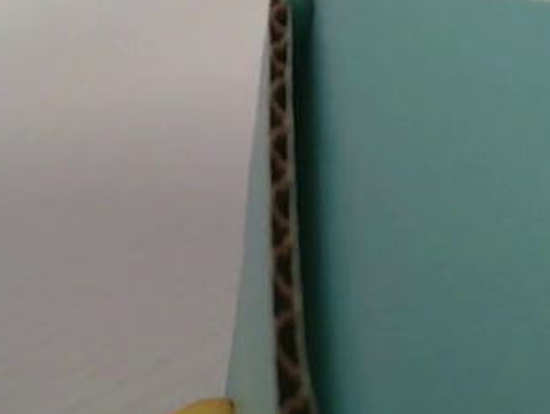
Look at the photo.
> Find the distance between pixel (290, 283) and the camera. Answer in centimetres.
7.2 centimetres
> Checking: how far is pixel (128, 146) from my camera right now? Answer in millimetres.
167 millimetres
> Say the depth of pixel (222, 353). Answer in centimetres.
14.4 centimetres
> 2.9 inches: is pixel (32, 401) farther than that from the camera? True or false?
true
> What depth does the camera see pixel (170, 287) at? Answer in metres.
0.150 metres
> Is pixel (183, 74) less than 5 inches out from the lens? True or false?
false
